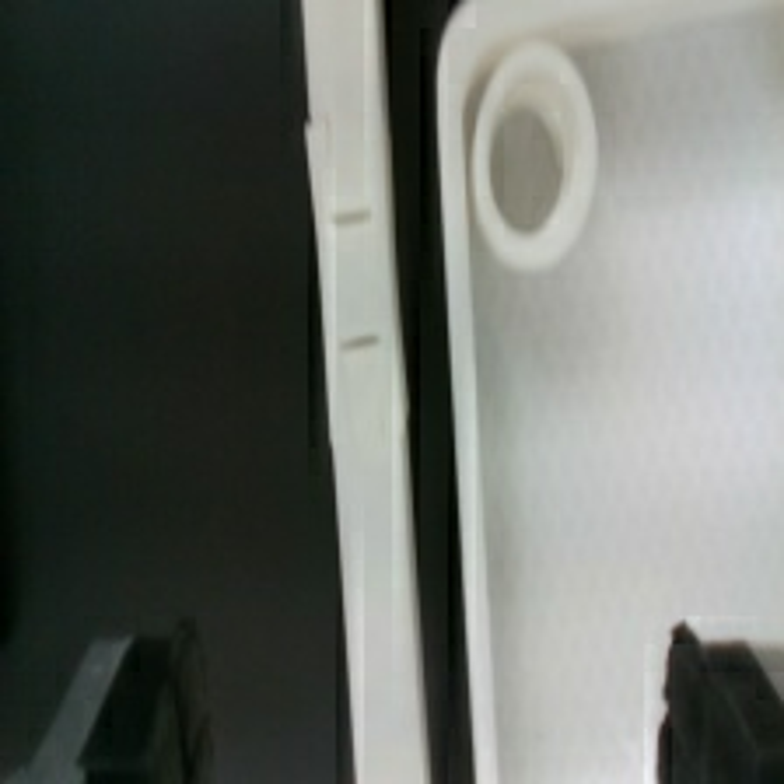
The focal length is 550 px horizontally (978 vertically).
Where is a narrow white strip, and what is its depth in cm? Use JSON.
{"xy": [351, 421], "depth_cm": 16.0}
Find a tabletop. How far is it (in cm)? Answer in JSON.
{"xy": [614, 456], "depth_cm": 18.1}
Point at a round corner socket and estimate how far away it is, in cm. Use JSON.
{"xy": [533, 159], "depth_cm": 17.8}
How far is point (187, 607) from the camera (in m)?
0.20
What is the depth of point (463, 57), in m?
0.16
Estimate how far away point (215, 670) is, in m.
0.20
